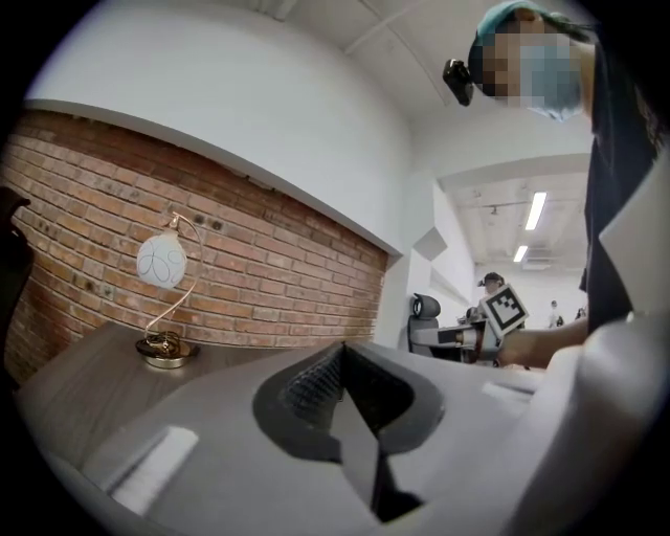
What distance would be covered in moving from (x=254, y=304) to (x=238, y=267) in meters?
0.162

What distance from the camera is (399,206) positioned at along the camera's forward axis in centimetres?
105.2

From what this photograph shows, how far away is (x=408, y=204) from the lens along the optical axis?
43.82 inches

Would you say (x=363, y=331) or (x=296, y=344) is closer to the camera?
(x=296, y=344)

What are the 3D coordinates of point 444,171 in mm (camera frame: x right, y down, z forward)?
(892, -779, 1040)

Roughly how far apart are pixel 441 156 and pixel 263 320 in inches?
70.16

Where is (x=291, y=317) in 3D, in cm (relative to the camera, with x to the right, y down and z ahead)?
(-20.6, 24.2, 68.9)

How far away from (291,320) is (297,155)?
0.721 metres

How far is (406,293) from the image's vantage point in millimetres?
977

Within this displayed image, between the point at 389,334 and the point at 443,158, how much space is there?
1.506 meters

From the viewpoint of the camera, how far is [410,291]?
39.90 inches

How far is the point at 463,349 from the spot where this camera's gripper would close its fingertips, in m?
0.220

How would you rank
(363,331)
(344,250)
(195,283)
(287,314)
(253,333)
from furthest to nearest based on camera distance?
1. (363,331)
2. (344,250)
3. (287,314)
4. (253,333)
5. (195,283)

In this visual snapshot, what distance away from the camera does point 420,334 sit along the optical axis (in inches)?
9.16

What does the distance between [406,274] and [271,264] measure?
0.836 metres

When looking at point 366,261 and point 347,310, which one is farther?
point 366,261

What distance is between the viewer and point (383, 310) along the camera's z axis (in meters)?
1.062

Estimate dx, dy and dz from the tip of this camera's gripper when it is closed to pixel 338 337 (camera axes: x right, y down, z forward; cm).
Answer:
(0.4, 36.6, 75.3)

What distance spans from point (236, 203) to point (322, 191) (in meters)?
0.362

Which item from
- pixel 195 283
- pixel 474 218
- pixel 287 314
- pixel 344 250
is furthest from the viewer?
pixel 474 218

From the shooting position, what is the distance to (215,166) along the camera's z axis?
1.553 feet

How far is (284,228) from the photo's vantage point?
0.674 metres

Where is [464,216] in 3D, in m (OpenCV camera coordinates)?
(2.566, -0.986, 2.585)

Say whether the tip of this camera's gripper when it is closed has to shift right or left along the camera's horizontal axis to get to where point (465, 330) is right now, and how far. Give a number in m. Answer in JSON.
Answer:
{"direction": "right", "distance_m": 0.189}

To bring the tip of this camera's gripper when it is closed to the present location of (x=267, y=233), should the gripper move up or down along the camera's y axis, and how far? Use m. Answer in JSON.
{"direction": "up", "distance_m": 0.185}

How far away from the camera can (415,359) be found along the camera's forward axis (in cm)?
7.5

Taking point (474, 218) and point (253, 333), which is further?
point (474, 218)
